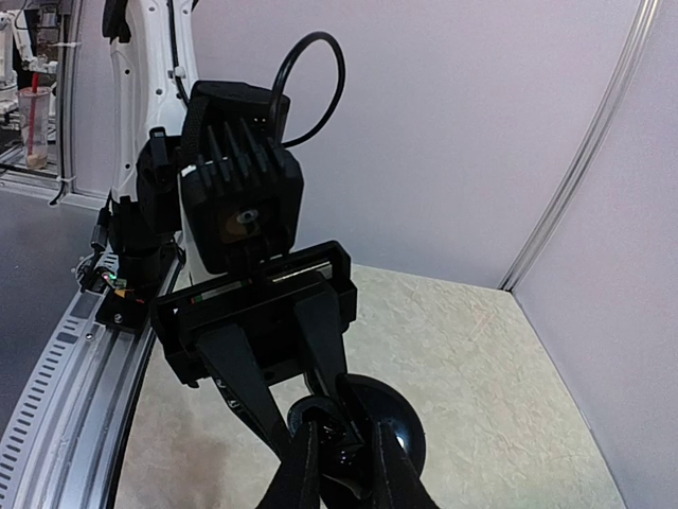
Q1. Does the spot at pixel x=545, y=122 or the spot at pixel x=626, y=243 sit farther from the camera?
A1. The spot at pixel x=545, y=122

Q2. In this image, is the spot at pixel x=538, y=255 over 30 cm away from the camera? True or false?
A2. True

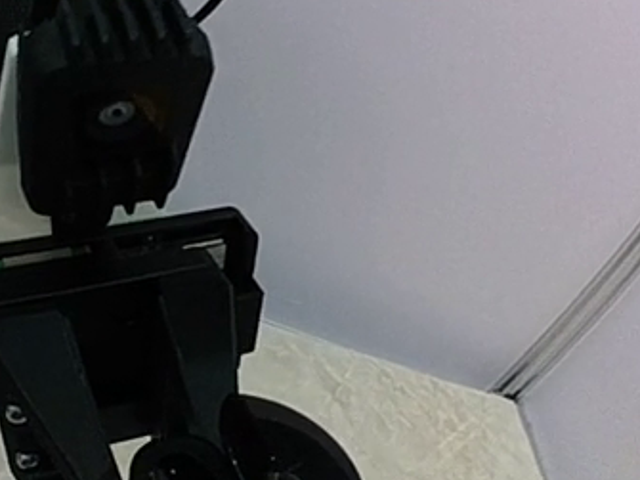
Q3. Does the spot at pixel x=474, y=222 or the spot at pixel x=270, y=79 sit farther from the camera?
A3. The spot at pixel x=474, y=222

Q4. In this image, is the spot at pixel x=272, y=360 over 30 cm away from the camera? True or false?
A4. True

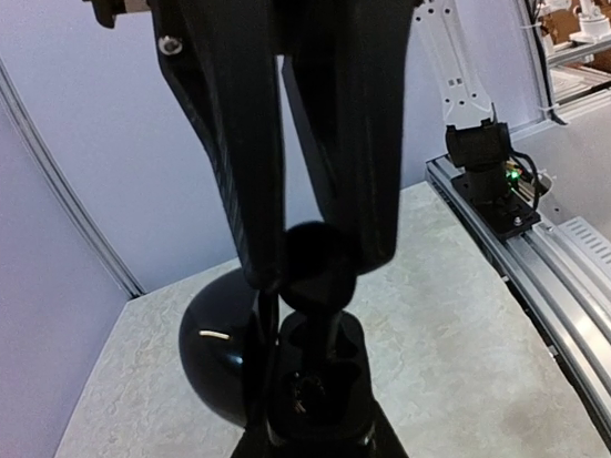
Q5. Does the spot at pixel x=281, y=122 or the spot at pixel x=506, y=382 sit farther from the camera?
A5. The spot at pixel x=506, y=382

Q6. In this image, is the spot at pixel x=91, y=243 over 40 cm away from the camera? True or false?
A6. True

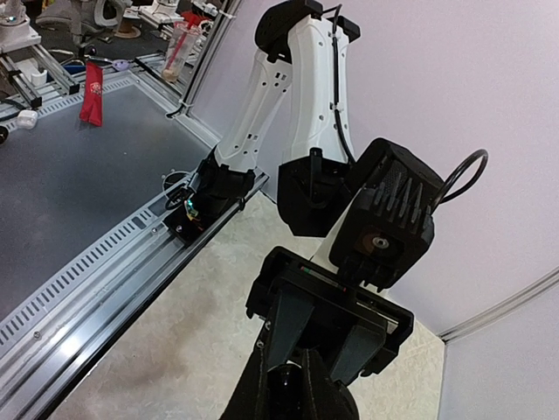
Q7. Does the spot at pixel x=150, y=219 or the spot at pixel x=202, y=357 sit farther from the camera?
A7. The spot at pixel x=150, y=219

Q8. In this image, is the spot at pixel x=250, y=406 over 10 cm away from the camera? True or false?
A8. False

